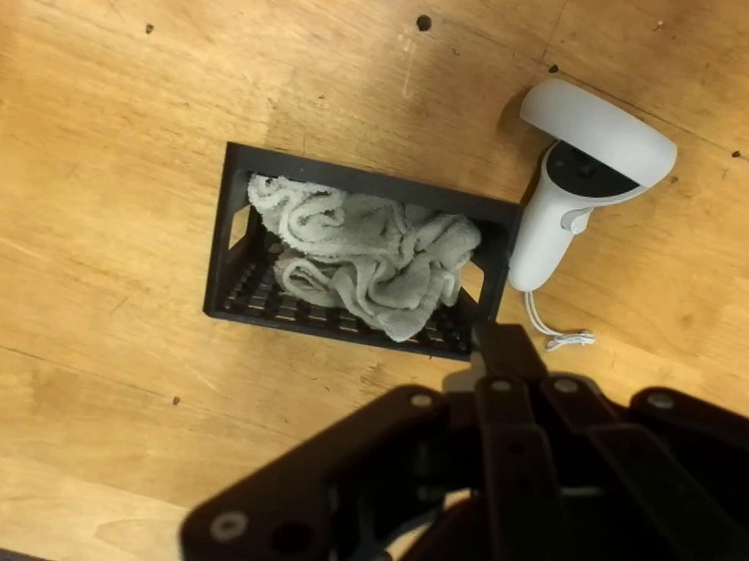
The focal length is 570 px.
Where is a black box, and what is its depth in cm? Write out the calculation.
Location: (247, 298)
Edges: (215, 228), (506, 281)
Apparent span = √((506 − 215)² + (281 − 228)²) = 296 px
Actual span ≈ 13.2 cm
Distance from the camera = focal length × actual span ÷ apparent span = 570 × 13.2 ÷ 296 = 25.4 cm
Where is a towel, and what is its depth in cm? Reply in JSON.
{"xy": [375, 255], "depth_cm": 30.0}
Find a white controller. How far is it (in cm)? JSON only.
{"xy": [611, 157], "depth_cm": 30.3}
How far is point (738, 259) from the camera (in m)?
0.420
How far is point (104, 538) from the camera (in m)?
0.419
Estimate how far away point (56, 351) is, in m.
0.383
